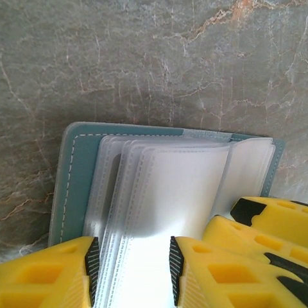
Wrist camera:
Is the sleeves located at (172,186) on the left or right of the gripper as seen in the photo? -> right
Along the gripper's pointing direction, would the holder located at (75,174) lie beyond a 20 mm advance? Yes or no? -> no
Quick check: fingertips to the sleeves located at (172,186), along the approach axis, how far? -> 23 mm
Point the gripper at the holder located at (75,174): going by the camera picture, up or down? -> up
The holder located at (75,174), relative to the gripper: left side or right side? -> left
